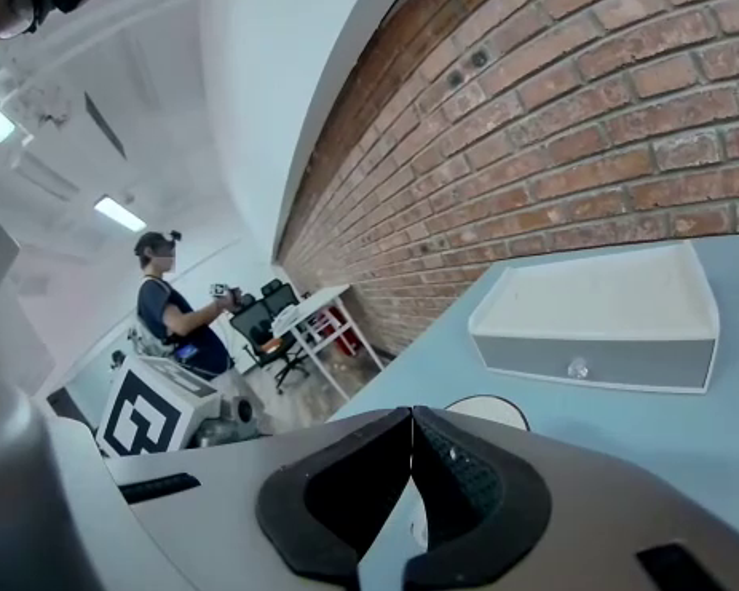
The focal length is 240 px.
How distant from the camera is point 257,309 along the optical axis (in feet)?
10.179

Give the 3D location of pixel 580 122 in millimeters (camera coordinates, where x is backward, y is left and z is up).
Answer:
(-251, -335, 292)

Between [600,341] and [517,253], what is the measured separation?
0.428 metres

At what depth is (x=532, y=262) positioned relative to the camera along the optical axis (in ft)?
1.500

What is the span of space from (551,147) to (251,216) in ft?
10.264

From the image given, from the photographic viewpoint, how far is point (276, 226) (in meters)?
1.941

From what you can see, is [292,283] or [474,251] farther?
[292,283]

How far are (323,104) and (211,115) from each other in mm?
2301

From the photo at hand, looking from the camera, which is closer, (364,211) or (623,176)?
(623,176)

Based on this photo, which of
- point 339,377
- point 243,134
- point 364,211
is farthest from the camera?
point 339,377

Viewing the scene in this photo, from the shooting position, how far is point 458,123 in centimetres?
44.1

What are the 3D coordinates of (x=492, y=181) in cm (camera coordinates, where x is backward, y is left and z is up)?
(-46.1, -26.7, 25.7)

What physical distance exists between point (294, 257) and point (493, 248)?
247.2 cm

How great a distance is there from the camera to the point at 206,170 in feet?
10.281

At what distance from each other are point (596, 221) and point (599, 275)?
242mm

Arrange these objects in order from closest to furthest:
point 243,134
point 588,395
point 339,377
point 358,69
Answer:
point 588,395 → point 358,69 → point 243,134 → point 339,377

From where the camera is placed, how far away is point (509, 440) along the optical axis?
7.1 centimetres

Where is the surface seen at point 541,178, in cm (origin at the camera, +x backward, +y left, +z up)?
(-36.7, -32.8, 23.2)

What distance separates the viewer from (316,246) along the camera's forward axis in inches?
71.61

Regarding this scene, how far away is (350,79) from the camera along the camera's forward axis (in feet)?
1.957

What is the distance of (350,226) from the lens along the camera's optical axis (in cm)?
116.5

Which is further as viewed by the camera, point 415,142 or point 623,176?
point 415,142

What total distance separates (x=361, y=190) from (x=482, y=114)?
583 millimetres
